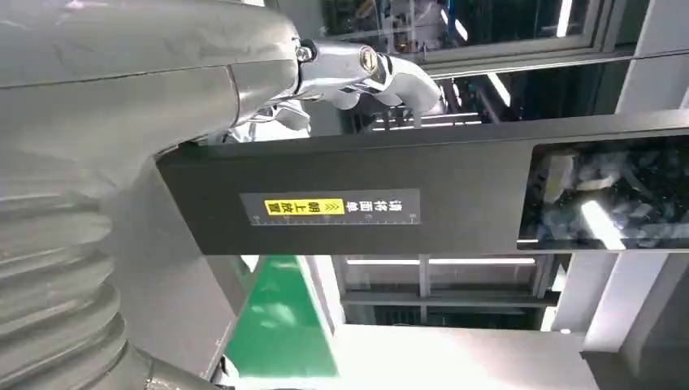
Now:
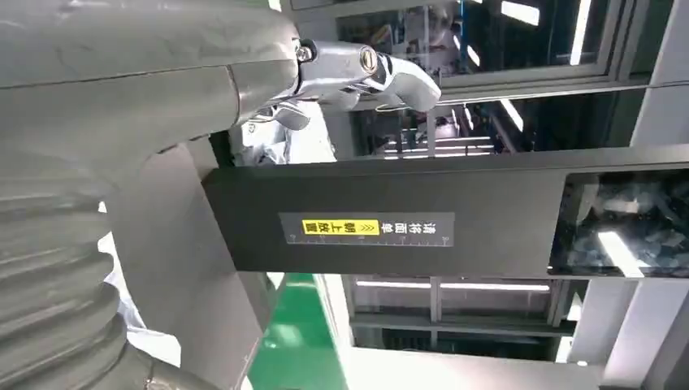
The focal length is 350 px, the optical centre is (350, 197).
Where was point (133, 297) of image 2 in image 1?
hidden
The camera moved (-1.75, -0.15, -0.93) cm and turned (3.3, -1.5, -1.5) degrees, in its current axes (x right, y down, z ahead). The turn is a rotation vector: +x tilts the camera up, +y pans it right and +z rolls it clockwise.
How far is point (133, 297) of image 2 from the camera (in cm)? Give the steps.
Same point in image 1: hidden, so can't triangulate
Estimated depth ~ 19.6 cm
